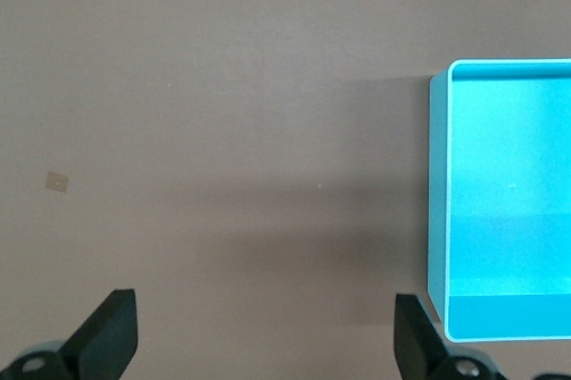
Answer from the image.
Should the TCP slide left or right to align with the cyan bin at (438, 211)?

right

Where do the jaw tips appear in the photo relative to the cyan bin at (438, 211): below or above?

below

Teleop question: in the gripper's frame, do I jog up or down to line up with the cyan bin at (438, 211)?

down

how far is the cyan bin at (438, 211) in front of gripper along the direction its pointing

roughly 14.0 inches

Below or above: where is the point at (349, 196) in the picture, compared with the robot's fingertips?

above

